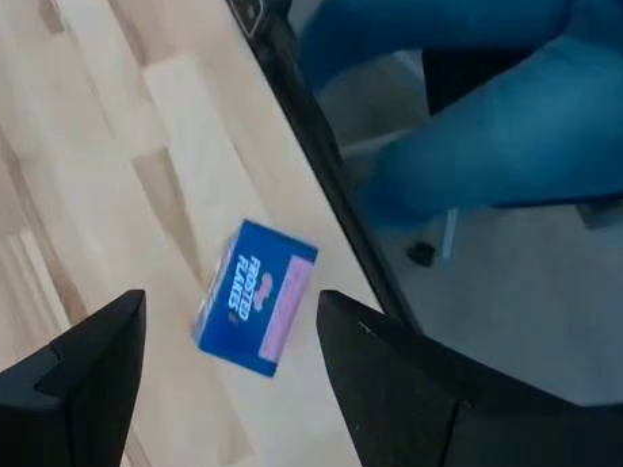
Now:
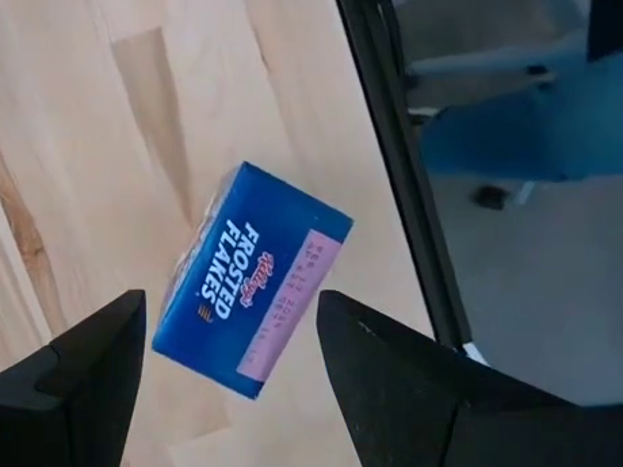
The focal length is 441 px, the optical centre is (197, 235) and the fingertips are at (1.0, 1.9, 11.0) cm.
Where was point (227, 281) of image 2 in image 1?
[244, 294]
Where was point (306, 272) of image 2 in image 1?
[294, 284]
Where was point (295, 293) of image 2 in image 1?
[289, 298]
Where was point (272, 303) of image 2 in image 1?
[275, 307]
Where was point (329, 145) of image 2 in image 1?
[296, 214]
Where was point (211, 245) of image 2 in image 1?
[231, 273]
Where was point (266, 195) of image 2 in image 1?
[261, 237]
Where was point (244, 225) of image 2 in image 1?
[250, 257]
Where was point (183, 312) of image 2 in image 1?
[218, 318]
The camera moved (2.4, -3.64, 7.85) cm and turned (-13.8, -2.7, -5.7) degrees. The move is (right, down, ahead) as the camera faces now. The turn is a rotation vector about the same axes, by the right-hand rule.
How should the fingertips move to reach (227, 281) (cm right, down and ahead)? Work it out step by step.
Same point in image 1: (244, 294)
Lens distortion: small
Without the rotation = (244, 294) rotated by (13.8, 2.7, 5.7) degrees = (264, 193)
Parallax in y = 193 - 281 = -88 px
Pixels from centre = 193 - 235 = -42 px
Depth = (focal length * move down - pixels from centre * move ahead) / parallax = (441 * (-3.64) - (-42) * 7.85) / (-88) = (-1605.24 - (-329.7)) / (-88) = -1275.54 / (-88) = 14.5 cm
Right of the camera = (x - centre x) * depth / focal length = (227 - 197) * 14.5 / 441 = 1.0 cm
Down from the camera = (y - centre y) * depth / focal length = (281 - 235) * 14.5 / 441 = 1.5 cm
From the fingertips = (right, down, depth) - fingertips = (1.0, 1.5, 14.5) - (1.0, 1.9, 11.0) = (0.0, -0.4, 3.5) cm
Between the fingers? no
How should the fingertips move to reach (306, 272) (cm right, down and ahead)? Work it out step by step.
Same point in image 1: (294, 284)
Lens distortion: small
Without the rotation = (294, 284) rotated by (13.8, 2.7, 5.7) degrees = (316, 188)
Parallax in y = 188 - 272 = -84 px
Pixels from centre = 188 - 235 = -47 px
Depth = (focal length * move down - pixels from centre * move ahead) / parallax = (441 * (-3.64) - (-47) * 7.85) / (-84) = (-1605.24 - (-368.95)) / (-84) = -1236.29 / (-84) = 14.7 cm
Right of the camera = (x - centre x) * depth / focal length = (306 - 197) * 14.7 / 441 = 3.6 cm
Down from the camera = (y - centre y) * depth / focal length = (272 - 235) * 14.7 / 441 = 1.2 cm
From the fingertips = (right, down, depth) - fingertips = (3.6, 1.2, 14.7) - (1.0, 1.9, 11.0) = (2.6, -0.7, 3.7) cm
Between the fingers? no
